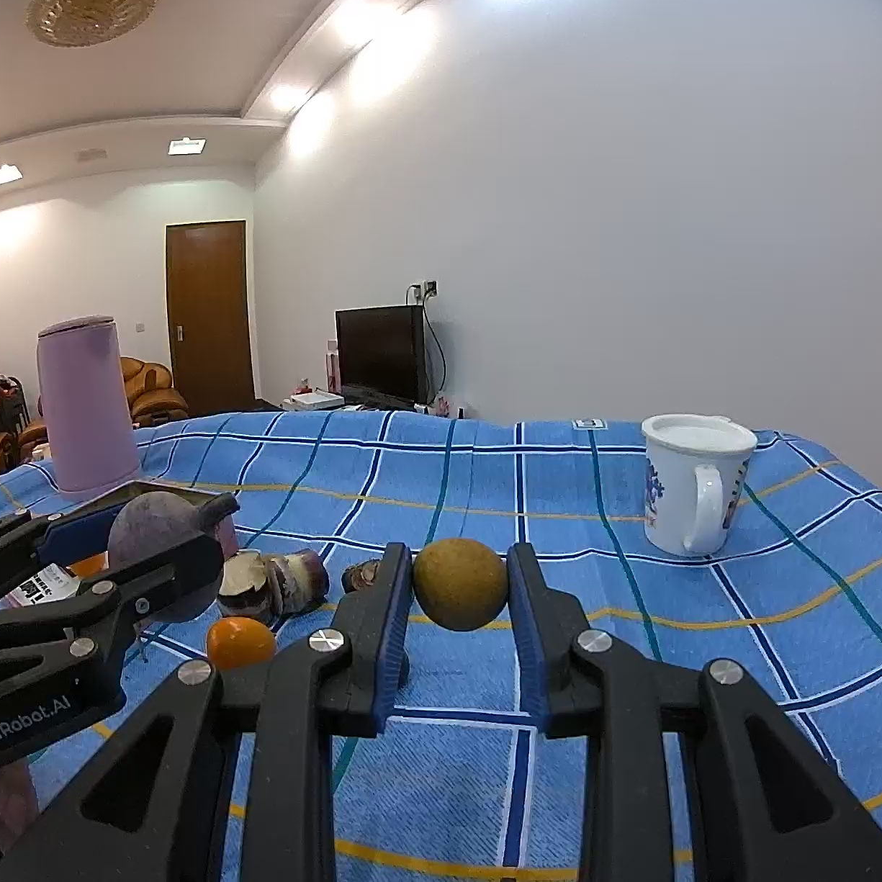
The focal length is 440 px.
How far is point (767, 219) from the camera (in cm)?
85.1
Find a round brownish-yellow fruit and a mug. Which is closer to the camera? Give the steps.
Round brownish-yellow fruit: pixel (459, 577), depth ≈ 10.9 cm
Mug: pixel (695, 454), depth ≈ 28.8 cm
Comparison: 10.9 < 28.8
Closer: round brownish-yellow fruit
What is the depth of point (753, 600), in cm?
24.3
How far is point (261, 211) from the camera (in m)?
3.61
